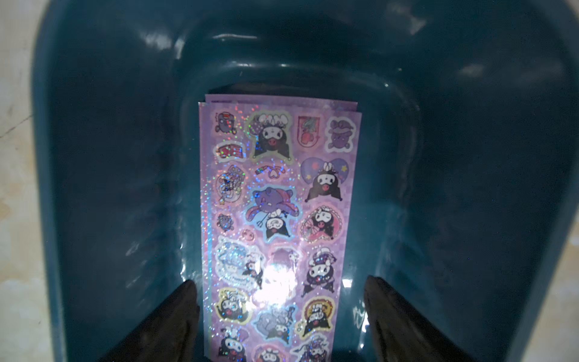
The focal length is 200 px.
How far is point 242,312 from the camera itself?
0.135 metres

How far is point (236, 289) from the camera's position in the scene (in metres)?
0.134

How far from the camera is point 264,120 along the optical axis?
0.111 m

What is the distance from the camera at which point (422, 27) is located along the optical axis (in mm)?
74

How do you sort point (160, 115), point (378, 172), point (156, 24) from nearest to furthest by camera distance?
1. point (156, 24)
2. point (160, 115)
3. point (378, 172)

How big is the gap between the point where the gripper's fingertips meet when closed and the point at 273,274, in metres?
0.034

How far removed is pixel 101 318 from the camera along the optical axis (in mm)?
87

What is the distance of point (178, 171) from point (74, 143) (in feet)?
0.172

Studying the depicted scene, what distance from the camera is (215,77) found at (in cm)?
11.1

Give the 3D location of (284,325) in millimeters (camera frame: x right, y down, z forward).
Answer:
(1, 93, 134)

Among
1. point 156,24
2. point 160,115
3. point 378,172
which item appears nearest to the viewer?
point 156,24

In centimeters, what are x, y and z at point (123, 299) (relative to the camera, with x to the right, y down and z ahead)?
(-7.6, 5.6, 9.7)

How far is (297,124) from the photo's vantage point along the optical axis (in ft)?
0.363

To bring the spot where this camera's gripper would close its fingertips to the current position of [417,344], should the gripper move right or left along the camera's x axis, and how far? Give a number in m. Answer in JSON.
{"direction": "right", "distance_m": 0.044}

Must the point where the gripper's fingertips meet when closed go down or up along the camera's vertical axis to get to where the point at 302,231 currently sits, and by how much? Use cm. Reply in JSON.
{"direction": "up", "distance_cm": 1.9}

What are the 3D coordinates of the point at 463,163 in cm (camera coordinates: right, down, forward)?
(8.2, -0.4, 9.2)

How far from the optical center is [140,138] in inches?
3.60

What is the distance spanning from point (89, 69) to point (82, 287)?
2.93 inches

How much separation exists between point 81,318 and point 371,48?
6.38 inches

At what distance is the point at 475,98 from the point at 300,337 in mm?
156

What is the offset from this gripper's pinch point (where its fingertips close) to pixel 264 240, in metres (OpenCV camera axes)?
(-0.012, -0.013, 0.029)

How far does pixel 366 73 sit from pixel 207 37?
0.081m

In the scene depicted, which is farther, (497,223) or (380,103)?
(380,103)

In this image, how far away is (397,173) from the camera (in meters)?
0.119

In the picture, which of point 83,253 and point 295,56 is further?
point 295,56
